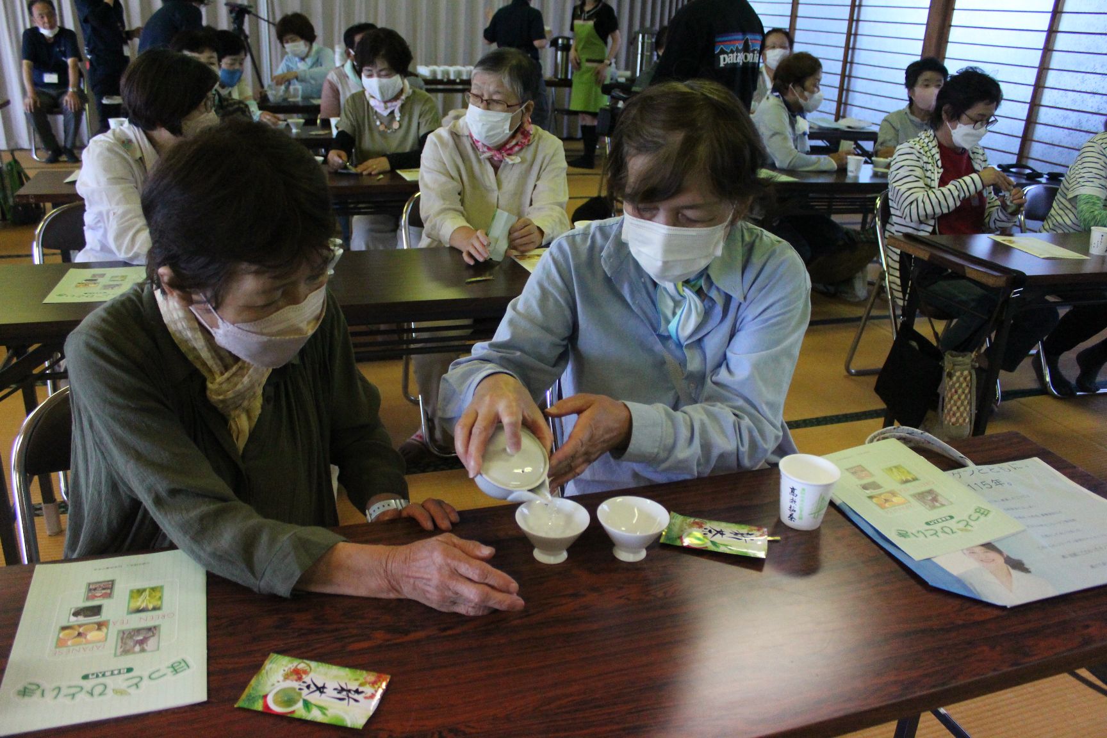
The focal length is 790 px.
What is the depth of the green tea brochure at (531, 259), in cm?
248.6
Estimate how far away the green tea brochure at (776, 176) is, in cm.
409.8
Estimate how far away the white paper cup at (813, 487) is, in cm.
109.7
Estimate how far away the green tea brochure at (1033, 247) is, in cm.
290.0
